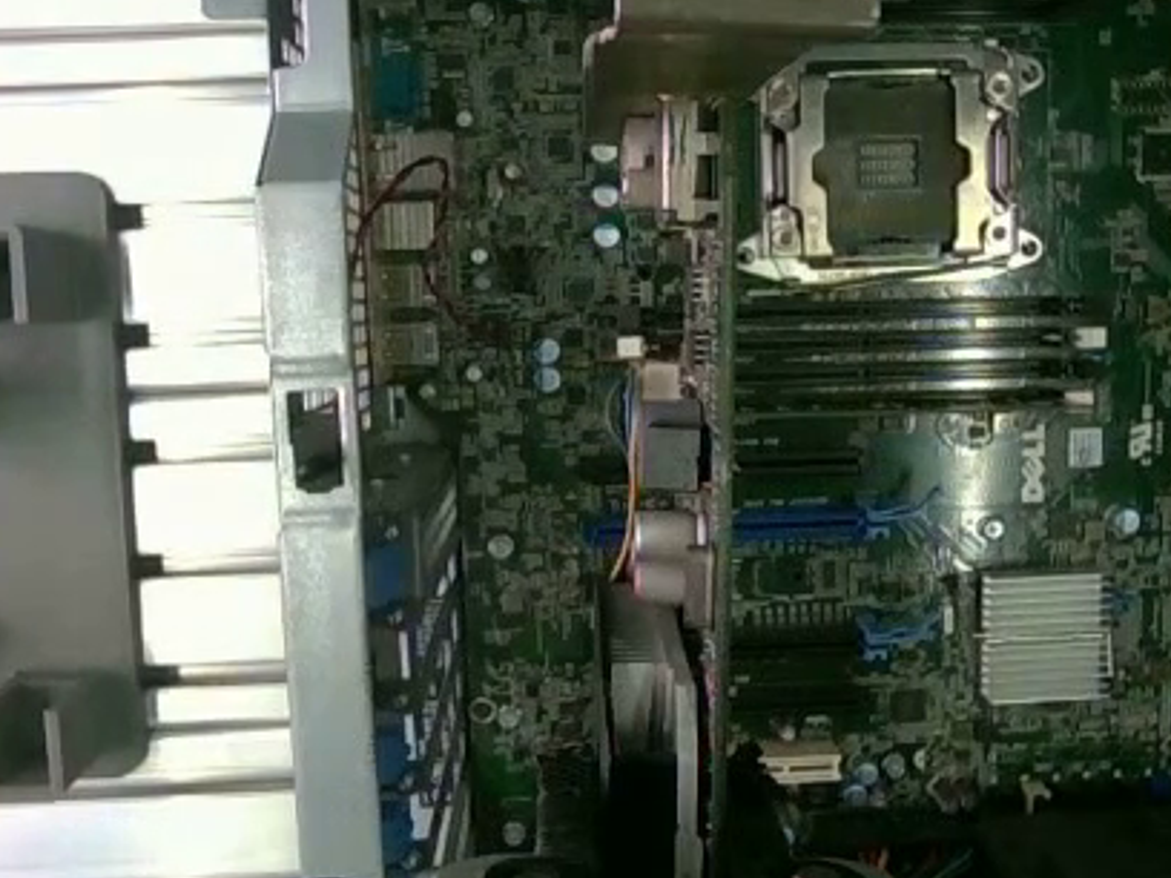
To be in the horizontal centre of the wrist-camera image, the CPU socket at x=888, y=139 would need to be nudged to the left.
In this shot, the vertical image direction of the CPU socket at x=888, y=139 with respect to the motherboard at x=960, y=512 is up.
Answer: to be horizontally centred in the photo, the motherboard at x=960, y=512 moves left.
